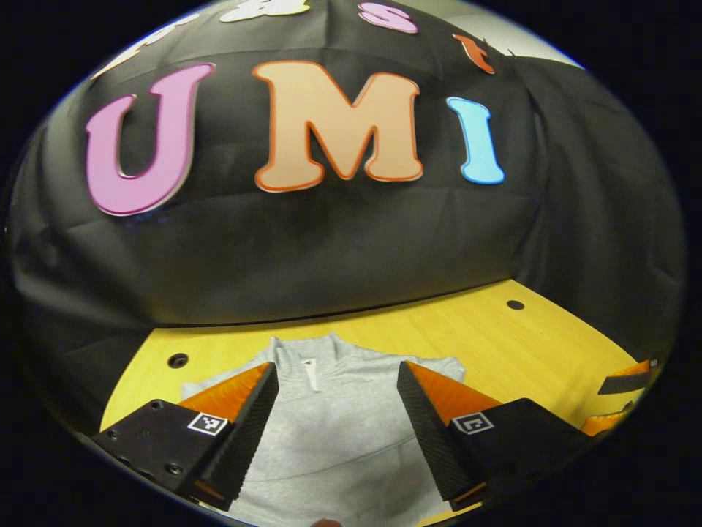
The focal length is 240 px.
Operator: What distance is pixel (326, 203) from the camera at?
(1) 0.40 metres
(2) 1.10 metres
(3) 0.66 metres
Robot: 1
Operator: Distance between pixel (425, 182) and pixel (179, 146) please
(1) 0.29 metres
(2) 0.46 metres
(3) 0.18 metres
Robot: 2
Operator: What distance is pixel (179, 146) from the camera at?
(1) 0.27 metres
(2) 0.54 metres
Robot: 1
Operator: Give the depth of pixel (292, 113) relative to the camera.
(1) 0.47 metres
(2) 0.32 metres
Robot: 2
